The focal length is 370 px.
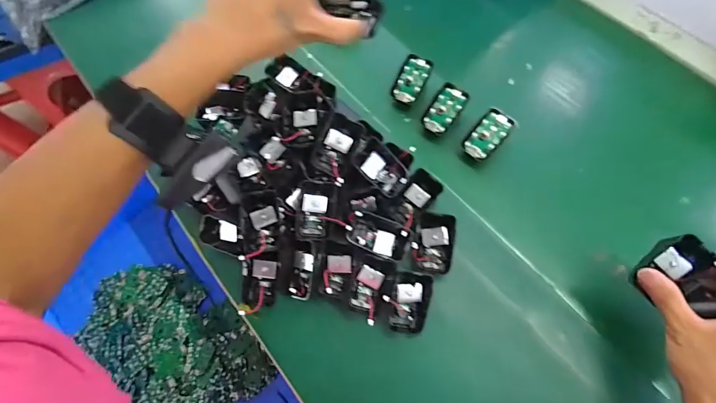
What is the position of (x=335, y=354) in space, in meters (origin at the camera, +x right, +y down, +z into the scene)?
(-0.026, 0.183, 0.443)

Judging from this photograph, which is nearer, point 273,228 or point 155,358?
point 273,228

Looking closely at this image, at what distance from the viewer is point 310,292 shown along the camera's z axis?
428 millimetres

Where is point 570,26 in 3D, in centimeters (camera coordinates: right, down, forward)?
(36.9, -30.3, 64.2)

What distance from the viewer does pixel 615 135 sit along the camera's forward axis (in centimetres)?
67.0

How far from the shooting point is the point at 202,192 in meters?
0.48

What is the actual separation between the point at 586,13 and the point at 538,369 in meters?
0.57

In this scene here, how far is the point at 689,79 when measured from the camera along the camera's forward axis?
540mm

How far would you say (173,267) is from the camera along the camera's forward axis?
0.86 metres

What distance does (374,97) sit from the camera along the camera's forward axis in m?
0.72

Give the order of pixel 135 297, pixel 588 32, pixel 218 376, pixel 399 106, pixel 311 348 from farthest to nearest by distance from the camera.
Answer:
pixel 135 297 > pixel 218 376 > pixel 588 32 > pixel 399 106 > pixel 311 348

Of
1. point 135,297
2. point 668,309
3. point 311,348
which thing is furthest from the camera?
point 135,297

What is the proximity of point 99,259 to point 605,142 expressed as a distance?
1.11 metres

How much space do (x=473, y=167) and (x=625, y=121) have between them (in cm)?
35.4

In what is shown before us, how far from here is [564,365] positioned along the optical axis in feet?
1.33

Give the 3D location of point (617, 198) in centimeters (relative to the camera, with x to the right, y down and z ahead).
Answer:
(49.1, -0.6, 70.3)

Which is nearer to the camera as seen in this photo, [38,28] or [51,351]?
[51,351]

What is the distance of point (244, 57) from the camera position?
0.27m

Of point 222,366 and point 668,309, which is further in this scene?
point 222,366

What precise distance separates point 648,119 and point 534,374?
1.561 ft

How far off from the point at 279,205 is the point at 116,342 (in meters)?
0.63

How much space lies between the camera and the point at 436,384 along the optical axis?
0.45 meters

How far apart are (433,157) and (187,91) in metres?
0.35
